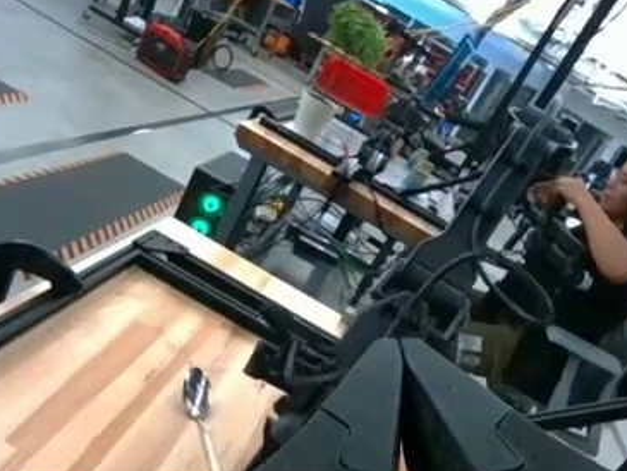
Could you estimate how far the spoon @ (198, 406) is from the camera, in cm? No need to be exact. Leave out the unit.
58
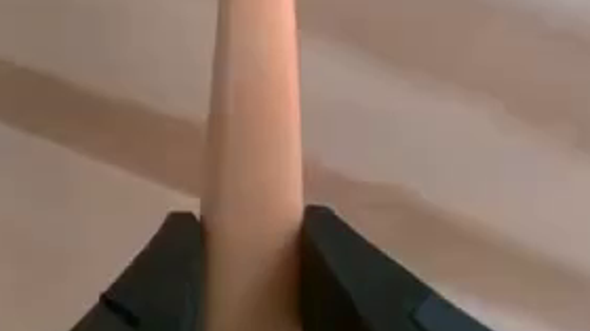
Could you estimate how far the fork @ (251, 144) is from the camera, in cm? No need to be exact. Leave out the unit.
10
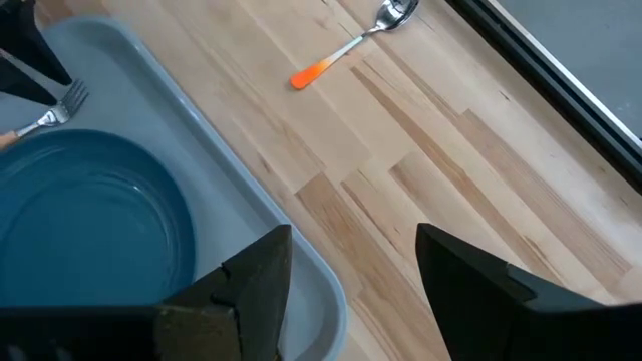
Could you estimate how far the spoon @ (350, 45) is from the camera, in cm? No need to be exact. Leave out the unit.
37
